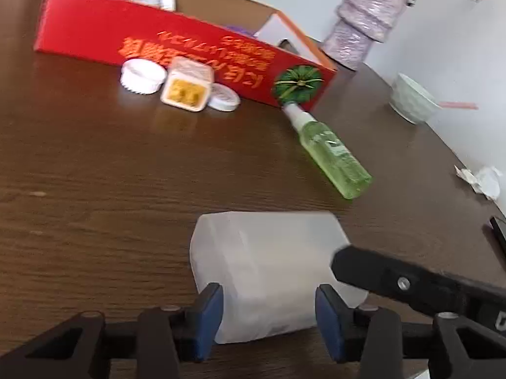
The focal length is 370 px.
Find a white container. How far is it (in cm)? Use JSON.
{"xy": [269, 263], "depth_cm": 16.6}
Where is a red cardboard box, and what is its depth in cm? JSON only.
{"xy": [87, 23], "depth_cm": 27.2}
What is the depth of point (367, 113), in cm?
59.4
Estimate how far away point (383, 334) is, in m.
0.086
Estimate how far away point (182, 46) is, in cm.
32.4
